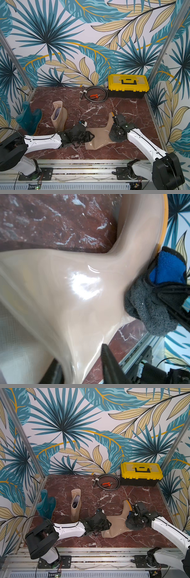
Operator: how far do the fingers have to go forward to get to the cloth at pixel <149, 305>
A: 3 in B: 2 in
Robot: A
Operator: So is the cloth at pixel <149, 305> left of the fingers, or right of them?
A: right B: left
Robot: A
